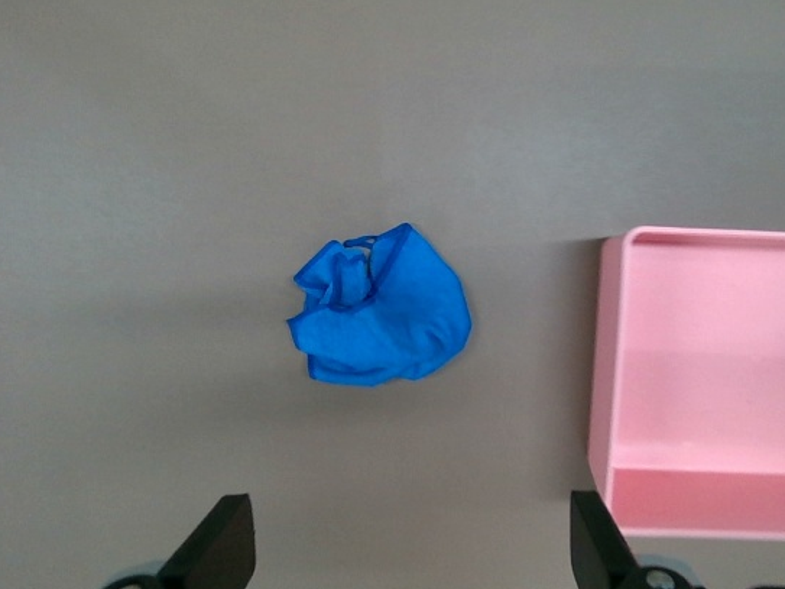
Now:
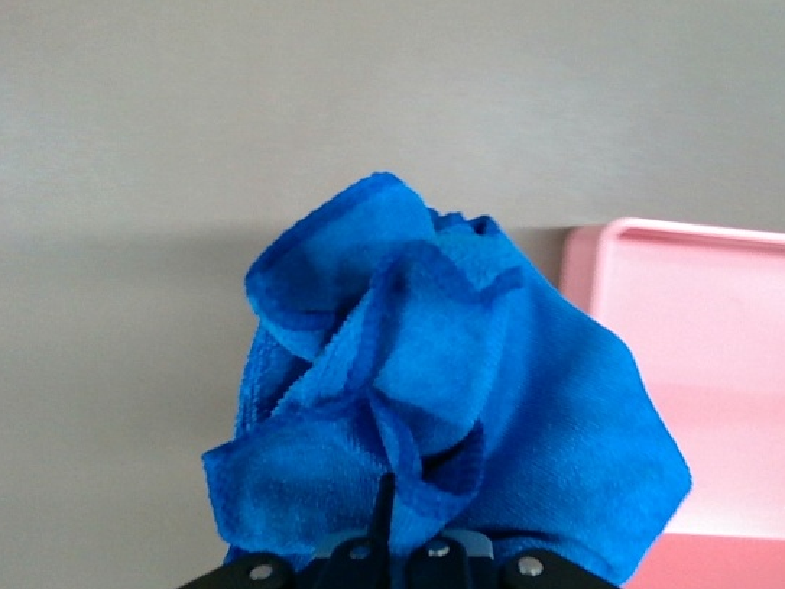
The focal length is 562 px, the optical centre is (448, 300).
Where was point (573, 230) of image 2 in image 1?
[605, 240]
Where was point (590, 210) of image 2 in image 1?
[617, 224]
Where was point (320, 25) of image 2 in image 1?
[418, 108]
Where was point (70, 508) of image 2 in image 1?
[245, 464]
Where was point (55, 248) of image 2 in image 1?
[238, 273]
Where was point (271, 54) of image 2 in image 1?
[384, 130]
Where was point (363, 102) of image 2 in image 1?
[449, 158]
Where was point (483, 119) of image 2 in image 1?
[535, 165]
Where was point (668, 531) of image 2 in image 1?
[696, 469]
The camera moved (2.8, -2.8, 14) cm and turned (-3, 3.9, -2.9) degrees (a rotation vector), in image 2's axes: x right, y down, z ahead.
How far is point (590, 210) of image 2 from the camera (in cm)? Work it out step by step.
In image 1: (617, 224)
Lens distortion: small
With the camera's turn undone = (617, 224) rotated by (3, -3.9, 2.9) degrees = (582, 203)
Disparity in x = 582 - 590 = -8 px, too small to triangulate
Depth by eye ≈ 36.8 cm
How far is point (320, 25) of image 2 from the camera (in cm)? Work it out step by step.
In image 1: (418, 108)
Lens distortion: small
With the camera's turn undone = (418, 108) rotated by (3, -3.9, 2.9) degrees = (389, 71)
Disparity in x = 389 - 320 = 69 px
Pixels from centre = 389 - 448 = -59 px
Depth = (focal length · move right - pixels from centre · move ahead) / disparity = (562 · 2.8 - (-59) · 14) / 69 = (1573.6 - (-826)) / 69 = 2399.6 / 69 = 34.8 cm
